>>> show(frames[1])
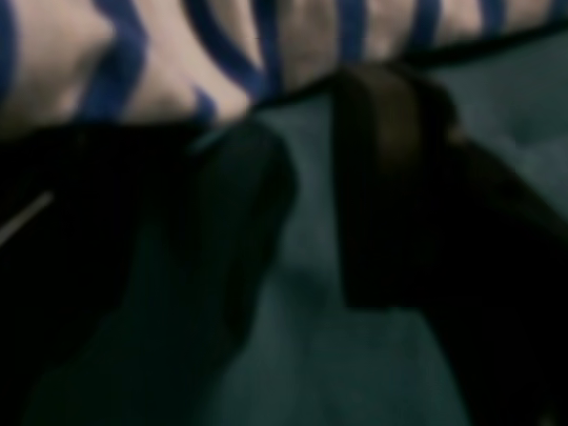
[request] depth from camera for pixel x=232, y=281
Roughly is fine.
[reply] 0.11 m
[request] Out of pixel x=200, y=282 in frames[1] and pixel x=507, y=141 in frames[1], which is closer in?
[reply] pixel x=200, y=282 in frames[1]
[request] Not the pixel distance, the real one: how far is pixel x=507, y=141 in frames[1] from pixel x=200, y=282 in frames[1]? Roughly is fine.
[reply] 0.08 m
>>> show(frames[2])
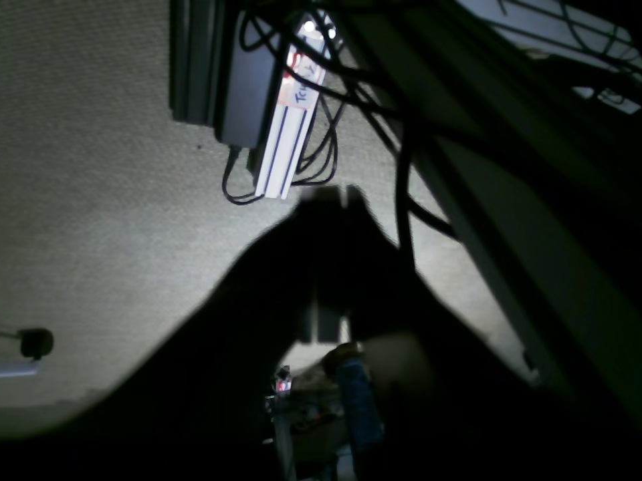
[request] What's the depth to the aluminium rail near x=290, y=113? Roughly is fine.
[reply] 0.55 m
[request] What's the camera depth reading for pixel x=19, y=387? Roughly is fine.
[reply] 1.12 m
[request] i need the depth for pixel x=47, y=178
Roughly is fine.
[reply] 0.63 m
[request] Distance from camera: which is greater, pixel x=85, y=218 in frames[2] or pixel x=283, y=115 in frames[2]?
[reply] pixel x=85, y=218 in frames[2]
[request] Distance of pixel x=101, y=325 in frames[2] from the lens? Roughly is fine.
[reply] 0.95 m
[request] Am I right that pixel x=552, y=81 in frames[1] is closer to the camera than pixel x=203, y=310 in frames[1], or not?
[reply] no
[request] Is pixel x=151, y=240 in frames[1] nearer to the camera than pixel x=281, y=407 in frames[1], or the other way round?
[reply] pixel x=151, y=240 in frames[1]
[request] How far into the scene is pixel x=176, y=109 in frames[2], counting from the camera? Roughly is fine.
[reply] 0.54 m
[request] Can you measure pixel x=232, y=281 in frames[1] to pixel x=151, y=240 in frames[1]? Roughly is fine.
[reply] 0.02 m
